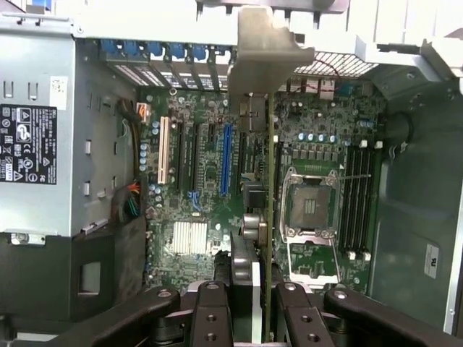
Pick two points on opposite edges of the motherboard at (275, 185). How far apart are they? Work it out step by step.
Real size ≈ 30.6 cm
Edge pixels: (148, 184), (378, 186)
Apparent size = sqrt((378 - 148)^2 + (186 - 184)^2) = 230 px
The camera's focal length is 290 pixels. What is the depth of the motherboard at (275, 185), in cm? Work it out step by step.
Distance = focal length * real size / apparent size = 290 * 30.6 / 230 = 38.6 cm
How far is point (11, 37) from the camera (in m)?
0.23
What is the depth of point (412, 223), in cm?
30.1
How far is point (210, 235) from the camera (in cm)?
38.4
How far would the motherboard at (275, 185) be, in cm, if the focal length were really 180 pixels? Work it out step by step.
Distance = focal length * real size / apparent size = 180 * 30.6 / 230 = 23.9 cm
